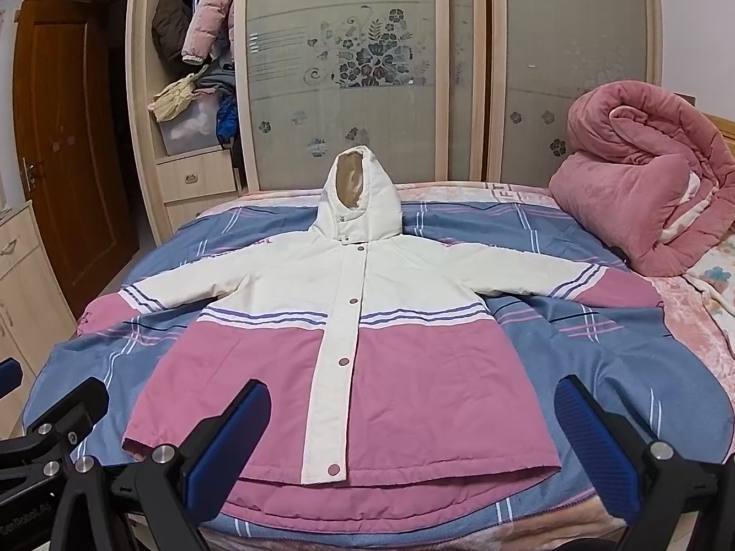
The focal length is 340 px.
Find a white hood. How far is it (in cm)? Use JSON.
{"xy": [359, 206], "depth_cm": 81.3}
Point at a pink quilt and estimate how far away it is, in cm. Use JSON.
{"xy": [650, 178], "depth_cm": 73.8}
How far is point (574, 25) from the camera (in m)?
0.98
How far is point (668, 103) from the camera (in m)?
0.69
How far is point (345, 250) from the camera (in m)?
0.76
